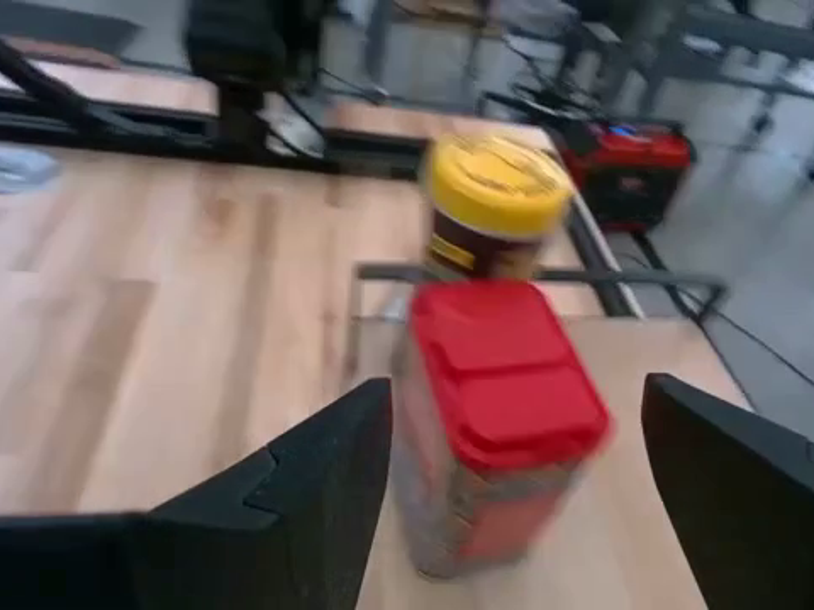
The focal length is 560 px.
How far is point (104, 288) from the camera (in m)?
0.438
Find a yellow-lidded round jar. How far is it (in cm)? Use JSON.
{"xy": [497, 185], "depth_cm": 17.5}
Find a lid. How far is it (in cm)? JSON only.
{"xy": [524, 415], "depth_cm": 14.3}
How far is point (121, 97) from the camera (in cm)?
63.7
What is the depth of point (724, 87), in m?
3.842
